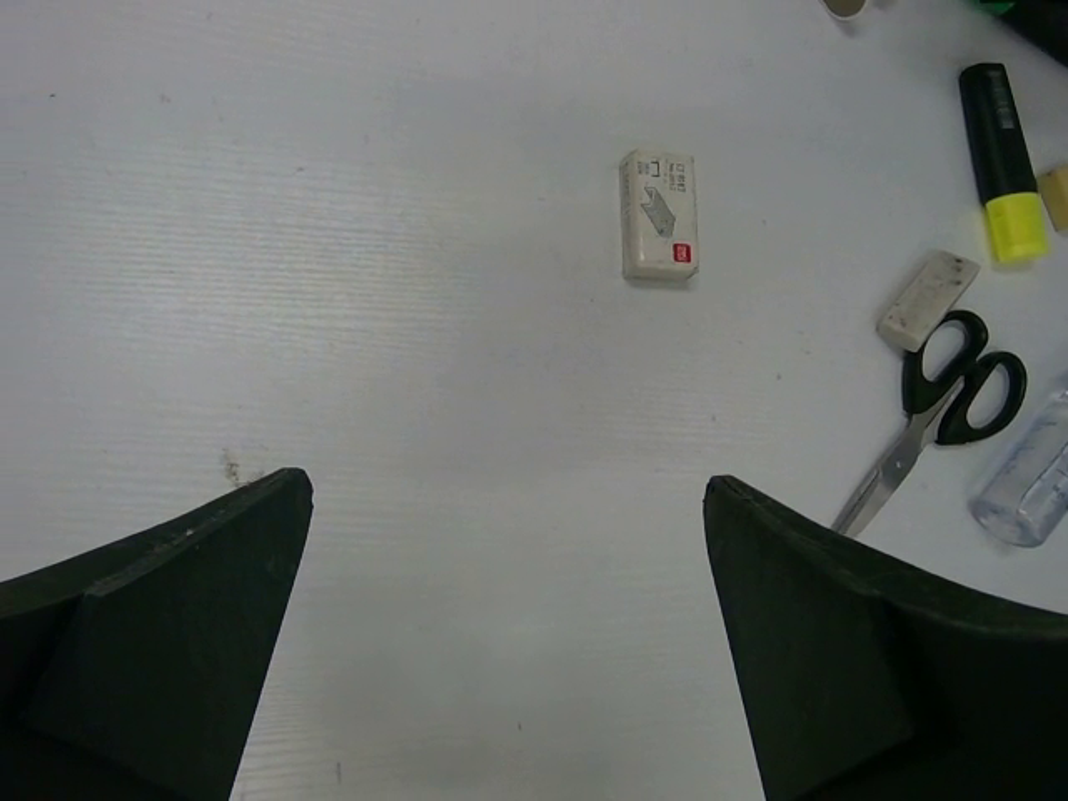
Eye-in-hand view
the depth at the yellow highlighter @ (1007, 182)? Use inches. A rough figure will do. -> 13 in
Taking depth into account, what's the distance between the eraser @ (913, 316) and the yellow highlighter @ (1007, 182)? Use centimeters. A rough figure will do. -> 9 cm
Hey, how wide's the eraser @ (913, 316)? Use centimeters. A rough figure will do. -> 2 cm
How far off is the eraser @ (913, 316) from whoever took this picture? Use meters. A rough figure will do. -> 0.31 m
